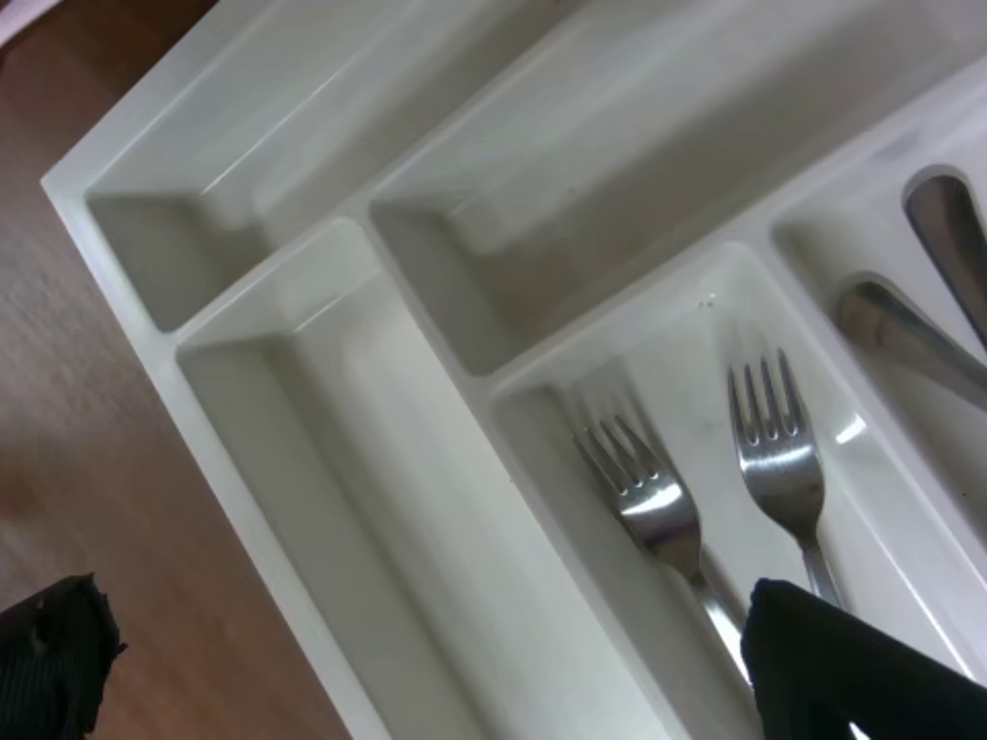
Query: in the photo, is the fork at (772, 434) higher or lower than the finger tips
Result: higher
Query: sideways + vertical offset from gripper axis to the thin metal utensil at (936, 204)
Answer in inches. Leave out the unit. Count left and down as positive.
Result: [-6.7, -1.1]
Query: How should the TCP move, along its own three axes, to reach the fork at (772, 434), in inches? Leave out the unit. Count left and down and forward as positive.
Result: [-5.0, 2.0, 5.4]
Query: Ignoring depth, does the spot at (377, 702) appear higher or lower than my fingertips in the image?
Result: lower
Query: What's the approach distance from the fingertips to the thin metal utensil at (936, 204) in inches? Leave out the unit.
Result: 6.0
